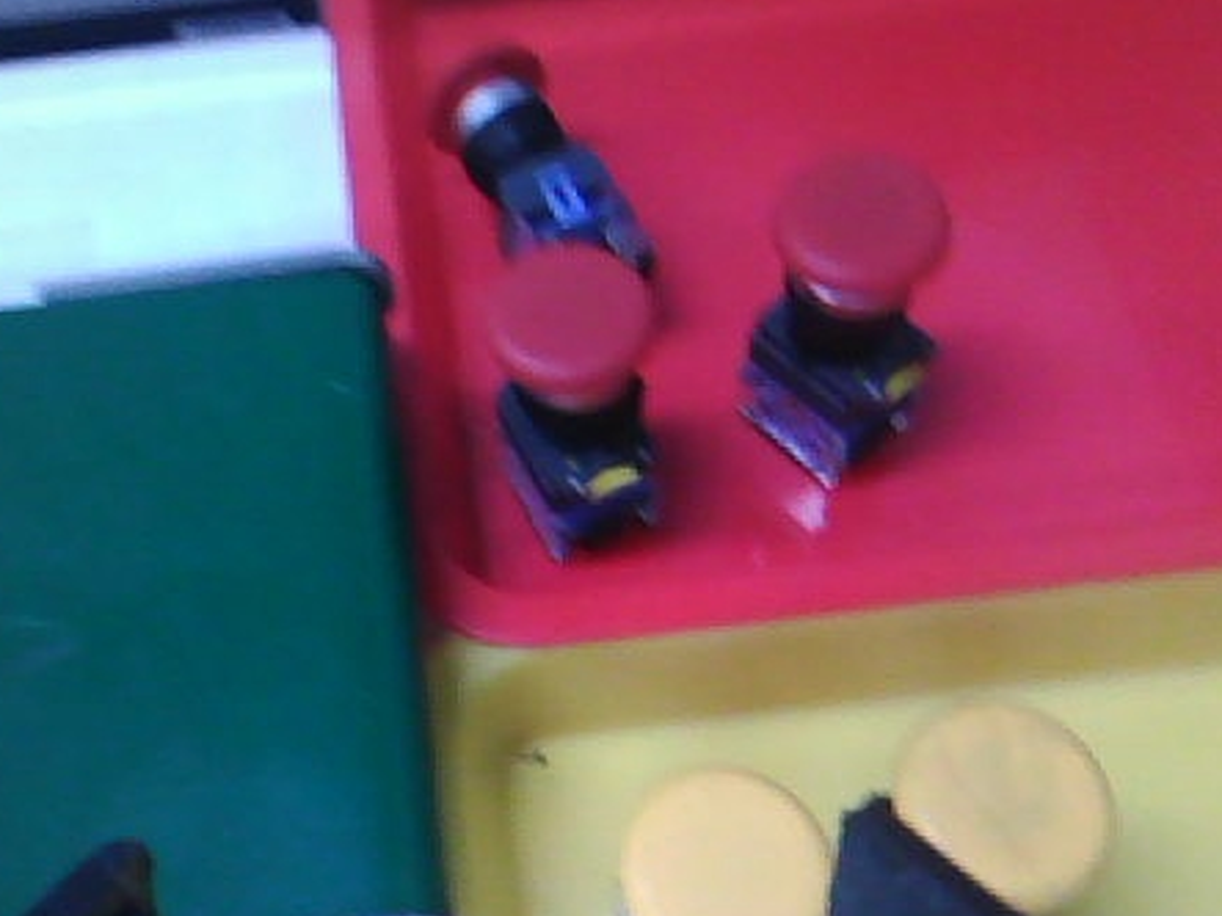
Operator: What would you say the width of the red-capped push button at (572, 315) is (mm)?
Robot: 36 mm
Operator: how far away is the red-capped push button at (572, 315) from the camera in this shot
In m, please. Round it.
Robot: 0.30 m
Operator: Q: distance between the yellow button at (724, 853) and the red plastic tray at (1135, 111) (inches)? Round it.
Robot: 12 in
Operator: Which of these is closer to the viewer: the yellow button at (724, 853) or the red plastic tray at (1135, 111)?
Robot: the yellow button
